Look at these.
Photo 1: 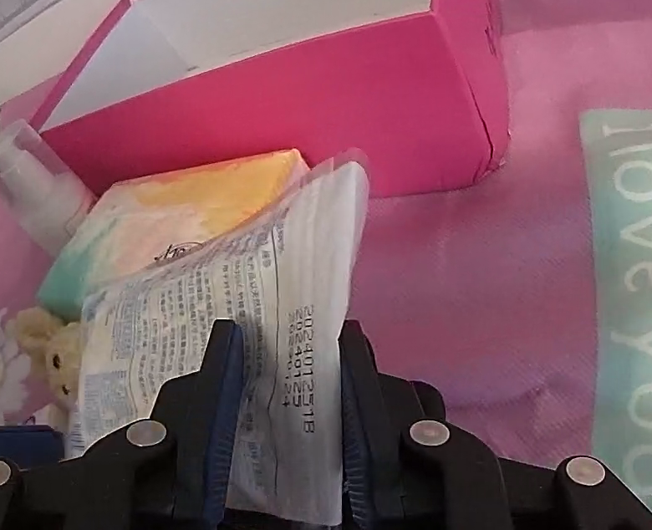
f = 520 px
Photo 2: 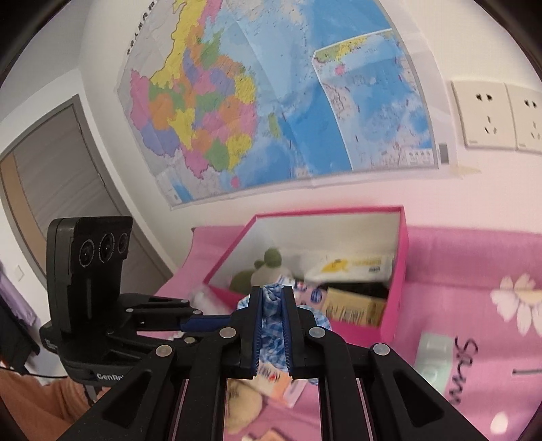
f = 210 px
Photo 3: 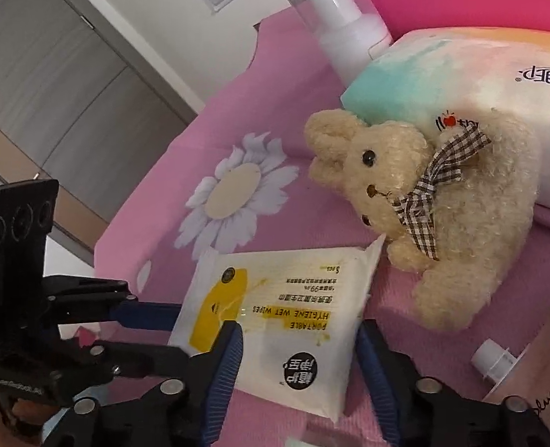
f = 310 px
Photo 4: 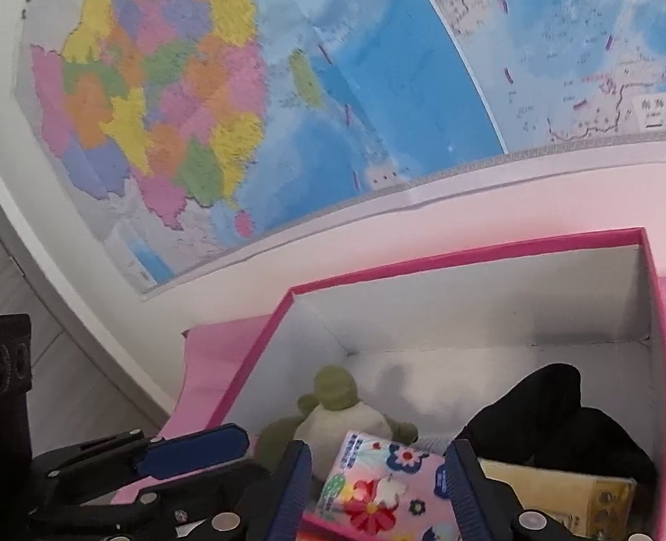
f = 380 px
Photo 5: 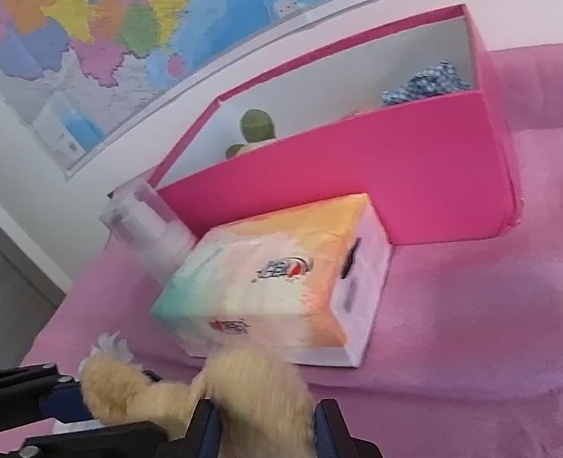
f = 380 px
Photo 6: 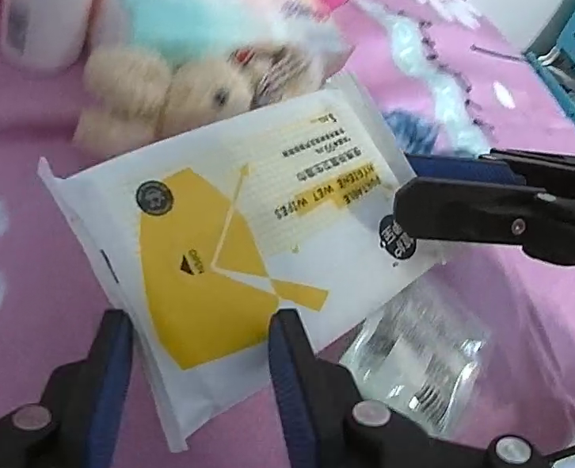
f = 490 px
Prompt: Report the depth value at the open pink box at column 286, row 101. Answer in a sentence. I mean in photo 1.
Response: The z-distance from the camera to the open pink box at column 286, row 101 is 20.2 centimeters.

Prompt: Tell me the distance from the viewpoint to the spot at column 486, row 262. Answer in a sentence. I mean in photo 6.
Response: The depth at the spot at column 486, row 262 is 28.9 centimeters.

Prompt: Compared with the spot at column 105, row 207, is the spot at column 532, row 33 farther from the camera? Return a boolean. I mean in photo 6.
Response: true

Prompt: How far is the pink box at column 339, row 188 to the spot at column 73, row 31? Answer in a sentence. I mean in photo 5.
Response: The pink box at column 339, row 188 and the spot at column 73, row 31 are 51.8 centimeters apart.

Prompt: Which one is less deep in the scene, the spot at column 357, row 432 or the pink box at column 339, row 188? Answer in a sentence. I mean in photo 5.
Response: In the depth comparison of the spot at column 357, row 432 and the pink box at column 339, row 188, the closer one is the spot at column 357, row 432.

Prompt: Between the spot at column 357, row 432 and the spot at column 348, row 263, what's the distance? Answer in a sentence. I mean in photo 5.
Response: Taking depth into account, the spot at column 357, row 432 and the spot at column 348, row 263 are 7.9 centimeters apart.

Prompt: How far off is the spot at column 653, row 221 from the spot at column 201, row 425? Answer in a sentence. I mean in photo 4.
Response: The real-world distance between the spot at column 201, row 425 and the spot at column 653, row 221 is approximately 52.7 centimeters.

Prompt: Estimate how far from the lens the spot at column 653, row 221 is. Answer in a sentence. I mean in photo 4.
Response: The distance from the camera to the spot at column 653, row 221 is 16.8 centimeters.

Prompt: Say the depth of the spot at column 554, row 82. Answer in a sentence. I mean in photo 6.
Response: From where the picture was taken, the spot at column 554, row 82 is about 81.8 centimeters away.

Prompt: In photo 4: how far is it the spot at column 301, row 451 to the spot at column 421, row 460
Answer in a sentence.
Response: The vector from the spot at column 301, row 451 to the spot at column 421, row 460 has a length of 8.6 centimeters.

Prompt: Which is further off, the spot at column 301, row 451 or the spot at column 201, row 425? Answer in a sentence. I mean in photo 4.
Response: Between the spot at column 301, row 451 and the spot at column 201, row 425, the greater distance from the camera belongs to the spot at column 201, row 425.

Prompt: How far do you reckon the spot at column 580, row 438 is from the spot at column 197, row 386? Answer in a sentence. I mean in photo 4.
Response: In the real scene, the spot at column 580, row 438 and the spot at column 197, row 386 are separated by 55.1 centimeters, point to point.

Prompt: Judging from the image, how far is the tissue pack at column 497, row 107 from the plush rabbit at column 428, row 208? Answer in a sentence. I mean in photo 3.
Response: As the crow flies, the tissue pack at column 497, row 107 to the plush rabbit at column 428, row 208 is 4.6 centimeters.

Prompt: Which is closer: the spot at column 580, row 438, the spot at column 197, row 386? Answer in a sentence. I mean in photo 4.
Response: Of the spot at column 580, row 438 and the spot at column 197, row 386, the one in front from the camera's view is the spot at column 580, row 438.

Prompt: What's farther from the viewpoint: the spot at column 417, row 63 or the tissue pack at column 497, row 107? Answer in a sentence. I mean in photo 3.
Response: Of the spot at column 417, row 63 and the tissue pack at column 497, row 107, the one sitting further away is the spot at column 417, row 63.

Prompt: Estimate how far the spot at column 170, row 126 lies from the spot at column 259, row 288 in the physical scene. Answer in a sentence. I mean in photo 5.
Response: Measured in 3D, the distance from the spot at column 259, row 288 to the spot at column 170, row 126 is 43.9 centimeters.

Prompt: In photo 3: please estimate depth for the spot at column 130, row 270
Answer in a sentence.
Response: Seen from the camera, the spot at column 130, row 270 lies at a depth of 30.3 centimeters.

